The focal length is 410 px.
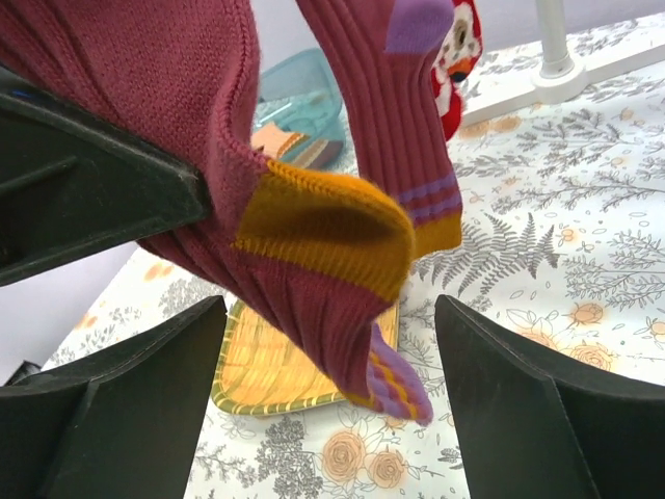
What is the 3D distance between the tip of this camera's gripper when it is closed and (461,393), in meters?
0.054

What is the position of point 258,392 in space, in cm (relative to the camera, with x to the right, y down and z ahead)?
(-7.4, 13.6, 40.2)

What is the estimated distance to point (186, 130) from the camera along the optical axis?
0.097m

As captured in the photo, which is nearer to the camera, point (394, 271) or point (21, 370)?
point (394, 271)

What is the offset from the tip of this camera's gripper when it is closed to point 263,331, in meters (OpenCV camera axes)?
(-0.077, 0.067, 0.309)

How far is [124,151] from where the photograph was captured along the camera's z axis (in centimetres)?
9.5

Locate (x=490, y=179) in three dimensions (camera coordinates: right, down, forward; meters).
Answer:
(0.175, -0.083, 0.450)

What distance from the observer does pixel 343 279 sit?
10.3 cm

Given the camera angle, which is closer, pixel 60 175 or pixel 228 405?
pixel 60 175

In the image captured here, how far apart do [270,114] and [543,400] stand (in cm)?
87.9

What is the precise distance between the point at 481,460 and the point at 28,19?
153 millimetres

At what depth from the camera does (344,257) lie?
0.328 ft

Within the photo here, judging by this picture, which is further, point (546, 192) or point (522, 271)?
point (546, 192)

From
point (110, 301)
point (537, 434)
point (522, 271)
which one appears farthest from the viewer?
point (110, 301)

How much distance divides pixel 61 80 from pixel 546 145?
46.1 cm

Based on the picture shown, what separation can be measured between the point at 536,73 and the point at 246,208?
1.686ft

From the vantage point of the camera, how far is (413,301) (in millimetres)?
401

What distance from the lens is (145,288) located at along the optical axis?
2.244ft

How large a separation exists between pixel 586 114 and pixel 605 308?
242 mm

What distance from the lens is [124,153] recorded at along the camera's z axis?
95 mm

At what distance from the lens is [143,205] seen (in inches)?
3.93

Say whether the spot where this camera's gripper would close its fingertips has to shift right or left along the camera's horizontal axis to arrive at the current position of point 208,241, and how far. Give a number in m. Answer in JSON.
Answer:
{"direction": "left", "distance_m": 0.032}

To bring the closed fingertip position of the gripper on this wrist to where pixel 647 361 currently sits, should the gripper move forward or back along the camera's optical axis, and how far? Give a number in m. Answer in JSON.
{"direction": "forward", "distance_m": 0.126}

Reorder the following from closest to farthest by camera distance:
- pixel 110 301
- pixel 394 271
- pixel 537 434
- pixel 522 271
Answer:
1. pixel 537 434
2. pixel 394 271
3. pixel 522 271
4. pixel 110 301

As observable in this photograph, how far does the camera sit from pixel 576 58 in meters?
0.458

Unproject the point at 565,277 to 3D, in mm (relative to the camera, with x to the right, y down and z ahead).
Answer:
(195, 19, 340)

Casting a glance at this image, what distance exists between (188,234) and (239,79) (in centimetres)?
4.2
